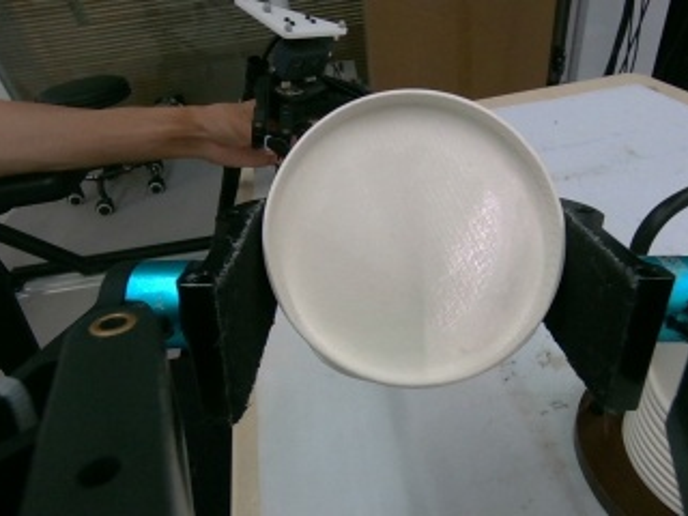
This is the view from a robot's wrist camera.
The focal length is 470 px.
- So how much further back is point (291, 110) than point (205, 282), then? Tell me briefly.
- 0.320m behind.
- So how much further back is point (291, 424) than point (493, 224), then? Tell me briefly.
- 0.170m behind.
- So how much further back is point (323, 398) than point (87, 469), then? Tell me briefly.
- 0.225m behind.
